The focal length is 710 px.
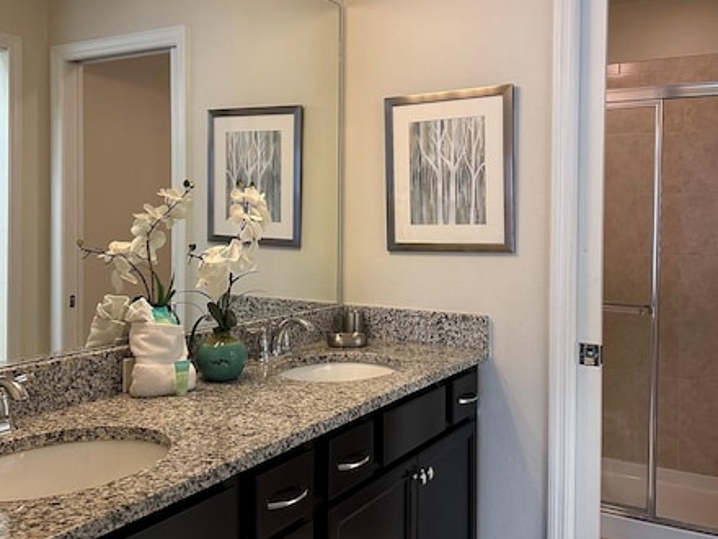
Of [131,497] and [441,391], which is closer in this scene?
[131,497]

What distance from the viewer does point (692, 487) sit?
11.5 ft

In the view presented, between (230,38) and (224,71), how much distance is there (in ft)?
0.34

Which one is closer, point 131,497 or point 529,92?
point 131,497

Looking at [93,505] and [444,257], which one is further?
[444,257]

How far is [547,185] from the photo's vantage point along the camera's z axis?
2.20m

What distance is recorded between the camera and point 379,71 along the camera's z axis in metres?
2.48

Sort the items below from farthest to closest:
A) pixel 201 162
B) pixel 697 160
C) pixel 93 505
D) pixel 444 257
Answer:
pixel 697 160
pixel 444 257
pixel 201 162
pixel 93 505

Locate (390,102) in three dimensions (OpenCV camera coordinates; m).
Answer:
(0.11, -0.59, 2.44)

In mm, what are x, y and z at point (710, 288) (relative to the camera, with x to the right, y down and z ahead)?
(1734, 91, 3470)

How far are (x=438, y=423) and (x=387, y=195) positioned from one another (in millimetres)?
825

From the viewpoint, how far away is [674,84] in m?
3.36

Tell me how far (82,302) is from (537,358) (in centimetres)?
136

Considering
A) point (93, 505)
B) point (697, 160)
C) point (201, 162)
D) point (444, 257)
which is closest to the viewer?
point (93, 505)

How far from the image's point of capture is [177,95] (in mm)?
1951

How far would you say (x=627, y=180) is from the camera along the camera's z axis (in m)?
3.48

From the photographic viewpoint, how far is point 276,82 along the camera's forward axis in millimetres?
2318

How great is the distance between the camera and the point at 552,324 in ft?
7.18

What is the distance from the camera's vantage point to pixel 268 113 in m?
2.30

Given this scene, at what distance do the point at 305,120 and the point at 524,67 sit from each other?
0.75m

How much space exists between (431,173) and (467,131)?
189 millimetres

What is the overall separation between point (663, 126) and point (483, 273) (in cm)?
170

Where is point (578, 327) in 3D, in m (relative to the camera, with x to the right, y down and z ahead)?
(0.68, 0.18, 2.19)
